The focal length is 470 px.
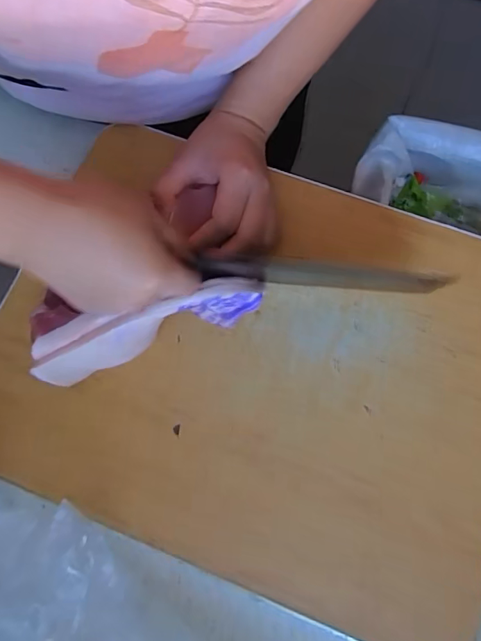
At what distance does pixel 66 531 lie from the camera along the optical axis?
295 millimetres

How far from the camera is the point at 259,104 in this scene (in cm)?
34.5

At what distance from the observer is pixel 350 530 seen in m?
0.35

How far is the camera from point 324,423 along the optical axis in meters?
0.36

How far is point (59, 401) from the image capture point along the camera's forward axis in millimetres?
366

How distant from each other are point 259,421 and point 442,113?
1.52 metres

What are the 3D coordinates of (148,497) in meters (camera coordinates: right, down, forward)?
(-0.062, 0.117, 0.355)

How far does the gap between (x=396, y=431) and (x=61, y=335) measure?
242mm

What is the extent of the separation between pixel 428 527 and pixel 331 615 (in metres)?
0.08

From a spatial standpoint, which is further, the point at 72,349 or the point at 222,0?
the point at 72,349

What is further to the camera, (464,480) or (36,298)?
(36,298)

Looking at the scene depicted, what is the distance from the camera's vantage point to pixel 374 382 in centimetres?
36.0

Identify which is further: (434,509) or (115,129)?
(115,129)

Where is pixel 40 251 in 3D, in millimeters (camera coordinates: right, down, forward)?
(-109, -39, 259)

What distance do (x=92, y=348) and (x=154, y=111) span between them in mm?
199

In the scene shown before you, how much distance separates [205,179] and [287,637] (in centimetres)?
31.4

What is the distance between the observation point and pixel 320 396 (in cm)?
35.8

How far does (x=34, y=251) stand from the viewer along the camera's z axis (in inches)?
10.16

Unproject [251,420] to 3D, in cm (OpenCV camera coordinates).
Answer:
(0.8, 6.9, 36.1)

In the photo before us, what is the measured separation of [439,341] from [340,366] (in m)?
0.08

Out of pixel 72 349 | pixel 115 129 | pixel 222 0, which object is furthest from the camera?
pixel 115 129

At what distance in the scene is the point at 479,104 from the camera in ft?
4.63

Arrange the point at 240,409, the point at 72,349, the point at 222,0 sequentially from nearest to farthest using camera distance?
1. the point at 222,0
2. the point at 72,349
3. the point at 240,409
